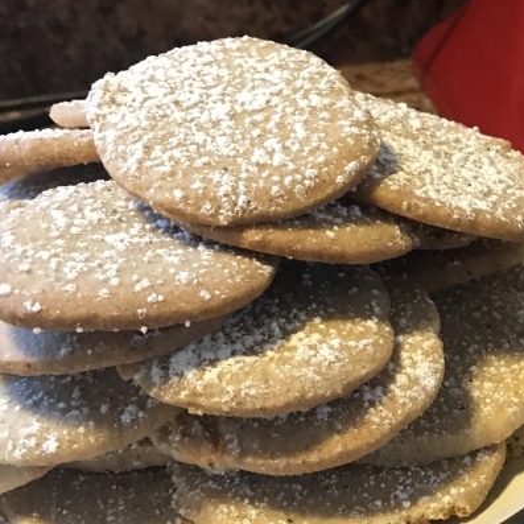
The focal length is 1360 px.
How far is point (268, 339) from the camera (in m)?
0.331
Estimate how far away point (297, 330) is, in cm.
33.5
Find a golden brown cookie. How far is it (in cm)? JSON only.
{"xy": [232, 132], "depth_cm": 35.0}
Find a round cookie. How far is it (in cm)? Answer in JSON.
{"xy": [331, 417], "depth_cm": 33.1}
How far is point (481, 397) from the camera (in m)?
0.355
